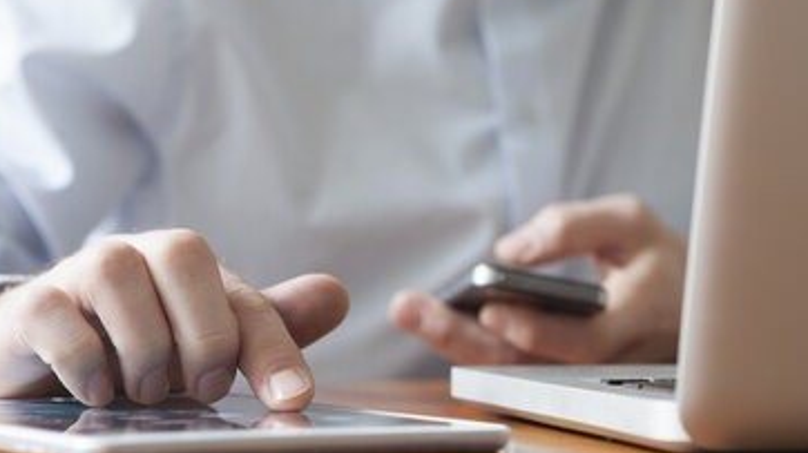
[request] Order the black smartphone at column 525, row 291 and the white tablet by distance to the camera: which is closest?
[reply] The white tablet
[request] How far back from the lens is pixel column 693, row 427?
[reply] 0.649 metres
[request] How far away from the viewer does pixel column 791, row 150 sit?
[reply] 0.623 metres
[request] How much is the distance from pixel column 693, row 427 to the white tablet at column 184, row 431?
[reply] 0.183 metres
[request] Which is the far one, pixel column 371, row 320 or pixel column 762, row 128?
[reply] Pixel column 371, row 320
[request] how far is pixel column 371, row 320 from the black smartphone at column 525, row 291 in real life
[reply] 0.393 metres
